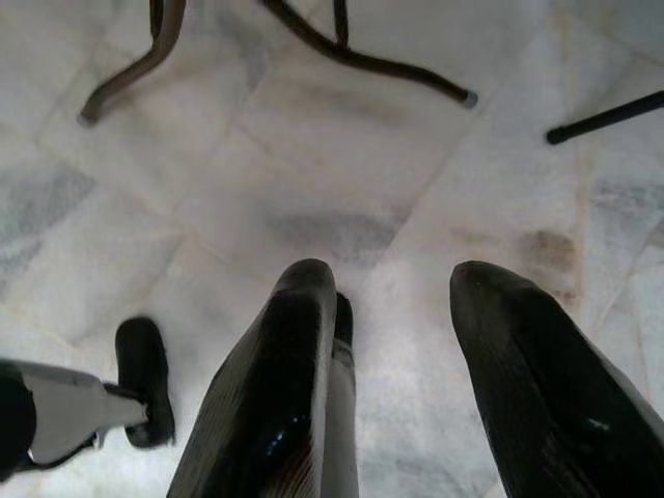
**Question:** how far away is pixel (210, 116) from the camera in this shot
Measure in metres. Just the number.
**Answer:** 0.680

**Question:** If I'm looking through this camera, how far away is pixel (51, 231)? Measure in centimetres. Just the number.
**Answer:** 68.0

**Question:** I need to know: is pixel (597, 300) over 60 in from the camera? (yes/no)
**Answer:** No.

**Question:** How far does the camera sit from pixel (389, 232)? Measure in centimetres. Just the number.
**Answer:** 65.4

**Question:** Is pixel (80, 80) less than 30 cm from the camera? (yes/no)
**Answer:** No.

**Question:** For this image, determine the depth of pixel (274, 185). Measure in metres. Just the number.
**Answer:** 0.668

